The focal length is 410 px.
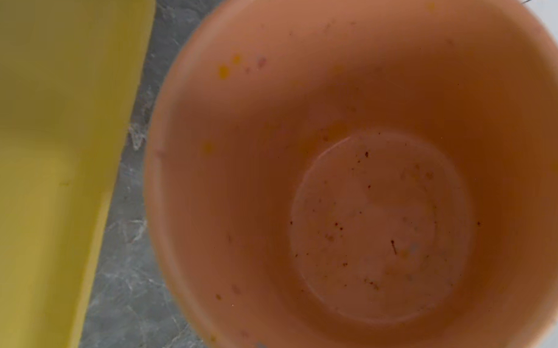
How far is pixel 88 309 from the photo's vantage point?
0.151m

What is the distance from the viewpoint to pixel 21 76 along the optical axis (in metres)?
0.126

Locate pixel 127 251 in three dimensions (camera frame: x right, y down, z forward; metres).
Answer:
(-0.053, 0.027, 0.163)

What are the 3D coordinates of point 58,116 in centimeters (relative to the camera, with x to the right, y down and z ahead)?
(-6.1, -1.5, 13.5)

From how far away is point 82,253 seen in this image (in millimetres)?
134

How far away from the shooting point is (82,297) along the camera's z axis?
13.1cm

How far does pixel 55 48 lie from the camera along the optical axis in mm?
133

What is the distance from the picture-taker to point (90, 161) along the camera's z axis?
0.458 ft

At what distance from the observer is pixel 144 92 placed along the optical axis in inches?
6.55

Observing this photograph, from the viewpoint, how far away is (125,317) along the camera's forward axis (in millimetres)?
164

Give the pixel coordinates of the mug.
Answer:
(370, 181)
